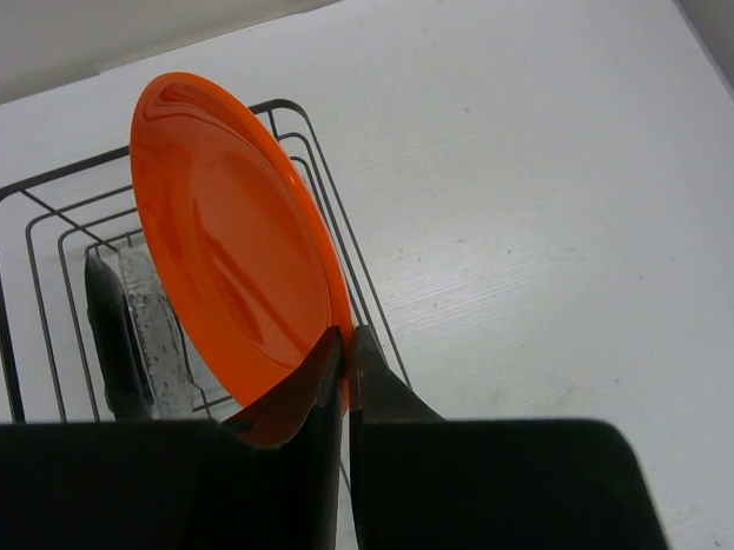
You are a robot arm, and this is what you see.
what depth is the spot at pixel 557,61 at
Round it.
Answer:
Approximately 49 cm.
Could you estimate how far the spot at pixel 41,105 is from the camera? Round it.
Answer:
Approximately 48 cm.
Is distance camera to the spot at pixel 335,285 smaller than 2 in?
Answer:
Nope.
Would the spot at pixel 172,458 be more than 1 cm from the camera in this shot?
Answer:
Yep.
